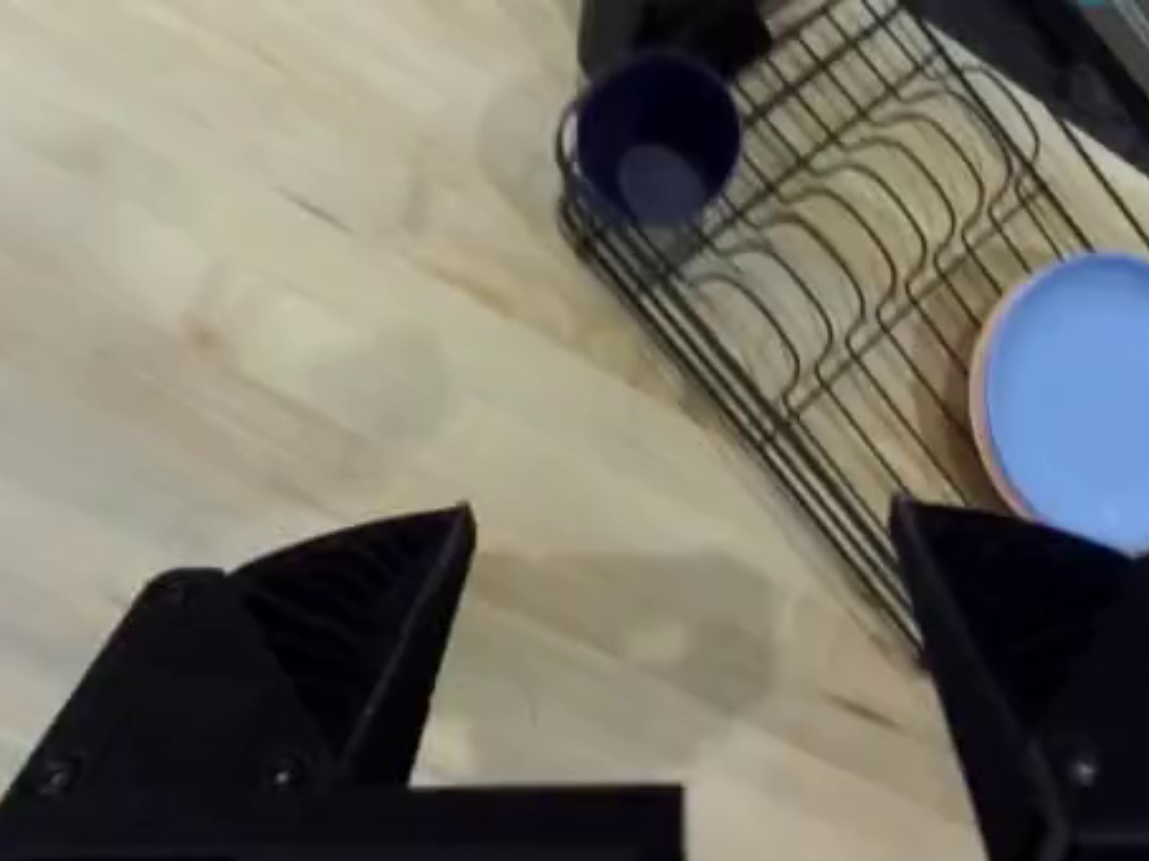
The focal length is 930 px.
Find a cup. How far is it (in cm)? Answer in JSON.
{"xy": [656, 140], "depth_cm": 50.7}
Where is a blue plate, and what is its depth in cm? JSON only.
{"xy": [1107, 393], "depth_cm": 56.4}
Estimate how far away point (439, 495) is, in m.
0.475
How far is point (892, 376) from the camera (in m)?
0.563
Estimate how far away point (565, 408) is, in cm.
50.1
